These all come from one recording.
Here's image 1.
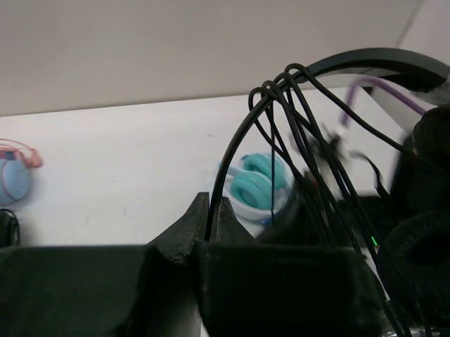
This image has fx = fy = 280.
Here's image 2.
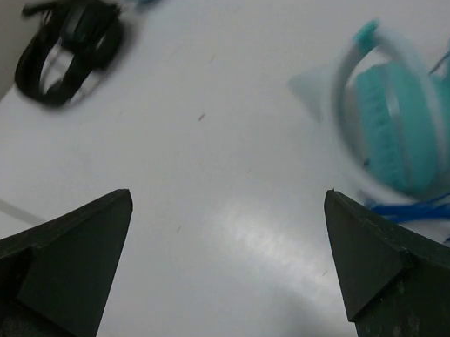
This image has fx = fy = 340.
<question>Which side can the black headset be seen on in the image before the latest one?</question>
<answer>right</answer>
